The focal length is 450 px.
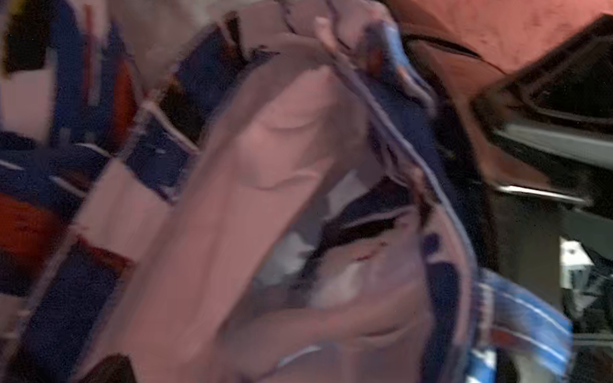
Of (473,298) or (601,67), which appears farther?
(601,67)

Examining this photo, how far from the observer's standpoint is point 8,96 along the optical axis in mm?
208

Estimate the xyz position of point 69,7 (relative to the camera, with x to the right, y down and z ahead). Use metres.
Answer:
(-0.115, -0.085, 0.224)

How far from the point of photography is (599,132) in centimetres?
12.5

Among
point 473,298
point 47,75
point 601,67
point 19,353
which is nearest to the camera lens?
point 473,298

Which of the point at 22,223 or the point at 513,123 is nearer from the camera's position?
the point at 513,123

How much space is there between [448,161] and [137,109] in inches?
7.66

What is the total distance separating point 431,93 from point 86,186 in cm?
17.1

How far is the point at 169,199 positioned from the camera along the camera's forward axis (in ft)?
0.805

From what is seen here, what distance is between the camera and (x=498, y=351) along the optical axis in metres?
0.098

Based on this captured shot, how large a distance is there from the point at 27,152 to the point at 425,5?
23.78 inches

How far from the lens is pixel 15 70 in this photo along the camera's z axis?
209mm

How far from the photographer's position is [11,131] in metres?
0.210

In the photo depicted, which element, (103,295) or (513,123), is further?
(103,295)

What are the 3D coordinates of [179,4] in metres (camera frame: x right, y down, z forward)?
(-0.091, -0.129, 0.325)

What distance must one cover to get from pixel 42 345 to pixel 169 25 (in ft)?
0.662

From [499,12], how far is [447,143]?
0.610m

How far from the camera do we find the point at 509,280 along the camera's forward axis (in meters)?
0.102

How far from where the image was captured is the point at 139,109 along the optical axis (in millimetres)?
253

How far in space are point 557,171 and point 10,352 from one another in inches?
8.25

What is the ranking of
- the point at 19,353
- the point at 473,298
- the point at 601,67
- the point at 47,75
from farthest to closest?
1. the point at 47,75
2. the point at 19,353
3. the point at 601,67
4. the point at 473,298

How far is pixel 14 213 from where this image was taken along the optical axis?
0.665 feet

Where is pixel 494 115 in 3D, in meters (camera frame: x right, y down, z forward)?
(0.053, -0.020, 0.121)
